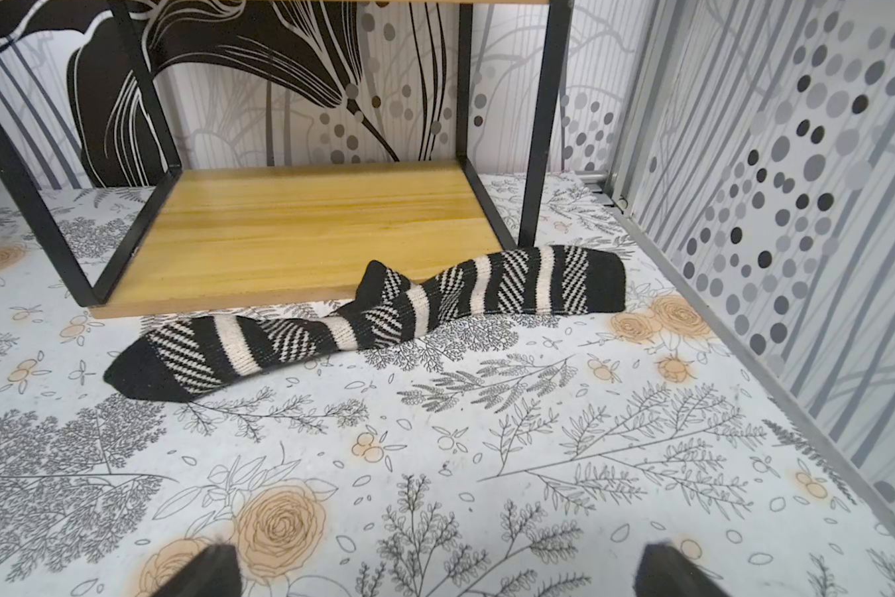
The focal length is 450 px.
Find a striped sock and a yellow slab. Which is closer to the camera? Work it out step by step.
Striped sock: at (195, 355), depth ~ 23.5 cm
Yellow slab: at (256, 236), depth ~ 34.9 cm
Depths: 23.5 < 34.9
Closer: striped sock
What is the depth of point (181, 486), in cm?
20.8
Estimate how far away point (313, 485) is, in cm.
21.1
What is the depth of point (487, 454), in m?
0.227
